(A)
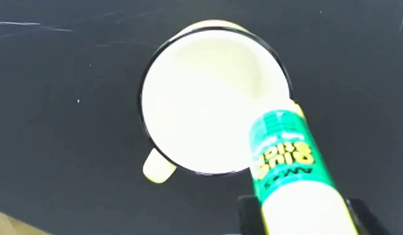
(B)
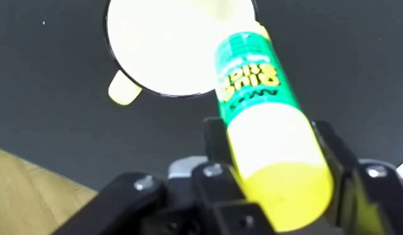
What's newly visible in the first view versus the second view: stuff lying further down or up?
Up.

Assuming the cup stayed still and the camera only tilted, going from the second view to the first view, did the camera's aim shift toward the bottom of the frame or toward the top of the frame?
Toward the top of the frame.

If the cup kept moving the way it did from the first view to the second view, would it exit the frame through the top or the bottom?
The top.

